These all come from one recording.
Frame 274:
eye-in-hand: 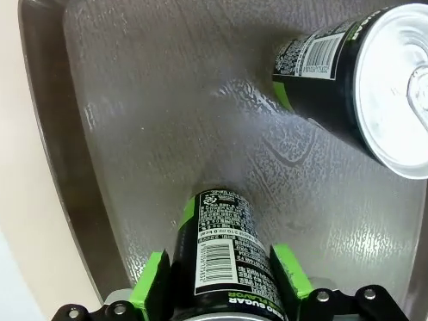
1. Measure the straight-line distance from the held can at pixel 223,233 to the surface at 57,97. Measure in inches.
Around 5.1 in.
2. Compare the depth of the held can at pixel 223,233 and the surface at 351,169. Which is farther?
The surface at 351,169.
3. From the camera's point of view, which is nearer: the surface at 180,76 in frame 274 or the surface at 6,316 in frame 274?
The surface at 180,76 in frame 274.
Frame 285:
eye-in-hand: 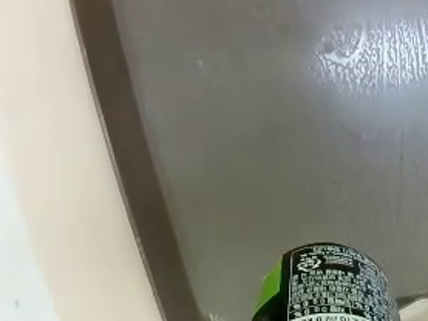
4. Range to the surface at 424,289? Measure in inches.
Around 14.1 in.
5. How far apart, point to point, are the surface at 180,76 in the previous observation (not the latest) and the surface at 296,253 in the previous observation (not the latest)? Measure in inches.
Around 6.0 in.
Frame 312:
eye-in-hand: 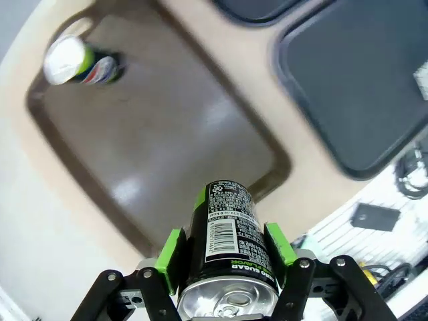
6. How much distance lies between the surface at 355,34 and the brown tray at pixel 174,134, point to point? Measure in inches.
Around 12.2 in.
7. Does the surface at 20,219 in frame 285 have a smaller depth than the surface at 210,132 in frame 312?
No.
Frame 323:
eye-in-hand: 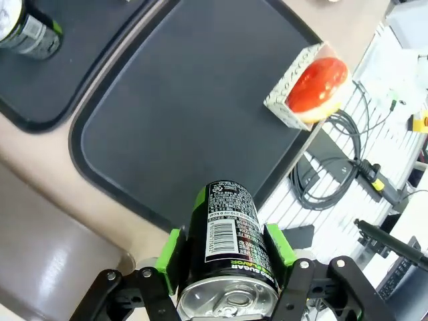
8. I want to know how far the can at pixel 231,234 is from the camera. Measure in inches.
Around 4.8 in.
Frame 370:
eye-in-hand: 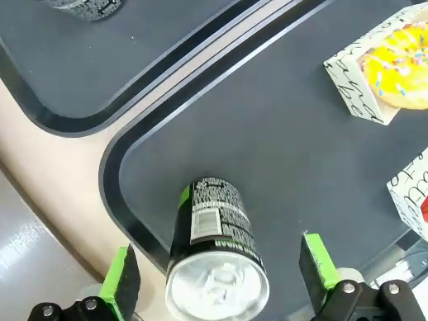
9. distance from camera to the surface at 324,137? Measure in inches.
Around 9.4 in.
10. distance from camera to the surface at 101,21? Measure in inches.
Around 8.2 in.
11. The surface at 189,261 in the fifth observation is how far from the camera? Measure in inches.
Around 5.1 in.
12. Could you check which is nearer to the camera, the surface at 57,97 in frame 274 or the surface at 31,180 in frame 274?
The surface at 57,97 in frame 274.
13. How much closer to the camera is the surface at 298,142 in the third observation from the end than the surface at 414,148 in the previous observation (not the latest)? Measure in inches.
11.6 in.
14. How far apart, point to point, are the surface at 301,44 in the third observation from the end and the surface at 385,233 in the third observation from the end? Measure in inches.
Around 21.5 in.
